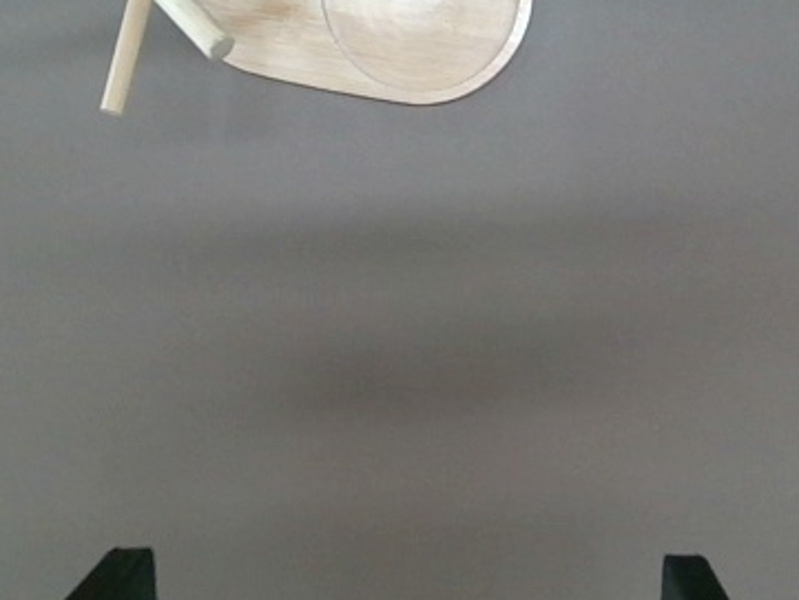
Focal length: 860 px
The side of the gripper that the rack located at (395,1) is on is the left.
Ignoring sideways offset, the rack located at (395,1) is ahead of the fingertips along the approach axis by 36.0 cm.
